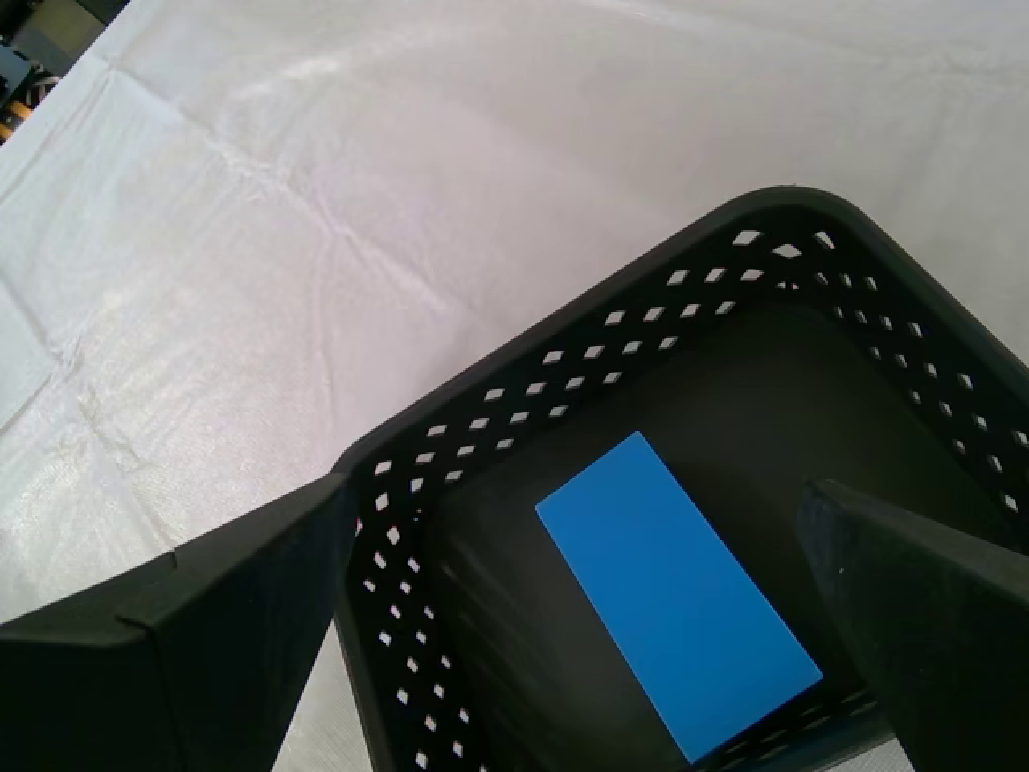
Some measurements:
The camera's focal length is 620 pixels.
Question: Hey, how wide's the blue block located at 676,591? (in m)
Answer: 0.042 m

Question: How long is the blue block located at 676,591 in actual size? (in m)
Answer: 0.083 m

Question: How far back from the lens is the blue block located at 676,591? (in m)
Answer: 0.178 m

